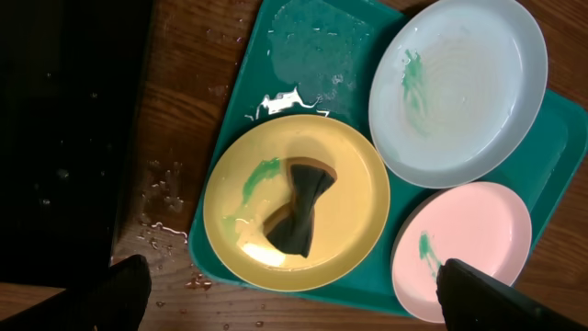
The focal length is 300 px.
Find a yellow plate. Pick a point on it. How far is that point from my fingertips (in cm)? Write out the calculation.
Where the fingertips would meet: pixel (291, 271), depth ≈ 9.5 cm
Yellow plate: pixel (358, 211), depth ≈ 32.6 cm
Ahead = object depth − fingertip depth = 32.6 − 9.5 = 23.1 cm
Right of the fingertips ≈ 7.1 cm
Down from the fingertips ≈ 1.6 cm
Total distance = √(ahead² + right² + down²) = √(23.1² + 7.1² + 1.6²) = 24.2 cm
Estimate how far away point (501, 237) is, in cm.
37.2
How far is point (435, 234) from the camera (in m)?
0.357
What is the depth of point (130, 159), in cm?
27.2
